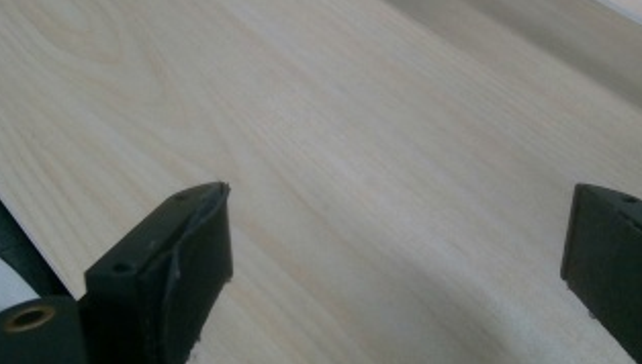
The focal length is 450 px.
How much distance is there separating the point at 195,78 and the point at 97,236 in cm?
6.7

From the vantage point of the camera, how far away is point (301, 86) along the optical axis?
16.9 cm

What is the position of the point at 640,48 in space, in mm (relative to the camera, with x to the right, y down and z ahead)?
(124, -52, 161)

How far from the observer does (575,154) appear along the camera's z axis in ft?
0.483

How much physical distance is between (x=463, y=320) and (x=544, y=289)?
2.7 cm

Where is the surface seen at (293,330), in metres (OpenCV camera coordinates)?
(-0.008, 0.045, 0.135)

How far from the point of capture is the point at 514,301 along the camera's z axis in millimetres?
131

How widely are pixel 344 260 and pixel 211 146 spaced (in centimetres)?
6.4

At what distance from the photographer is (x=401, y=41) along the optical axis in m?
0.173

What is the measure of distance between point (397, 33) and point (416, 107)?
0.116 ft

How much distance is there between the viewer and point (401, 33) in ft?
0.574

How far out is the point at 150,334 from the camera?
68mm

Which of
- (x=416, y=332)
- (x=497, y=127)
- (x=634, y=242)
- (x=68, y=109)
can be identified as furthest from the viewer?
(x=68, y=109)

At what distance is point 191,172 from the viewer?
16.0cm

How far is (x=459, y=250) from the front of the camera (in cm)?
13.9

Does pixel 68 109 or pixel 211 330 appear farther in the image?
pixel 68 109

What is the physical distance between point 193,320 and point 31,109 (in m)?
0.141

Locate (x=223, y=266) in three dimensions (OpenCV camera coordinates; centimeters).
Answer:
(-2.0, 1.8, 9.7)

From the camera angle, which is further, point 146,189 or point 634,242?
point 146,189

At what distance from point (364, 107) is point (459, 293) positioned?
73 mm

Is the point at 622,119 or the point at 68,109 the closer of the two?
the point at 622,119

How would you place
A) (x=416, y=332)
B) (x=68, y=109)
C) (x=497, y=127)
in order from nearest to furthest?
(x=416, y=332) < (x=497, y=127) < (x=68, y=109)

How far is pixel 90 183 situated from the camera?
163 millimetres
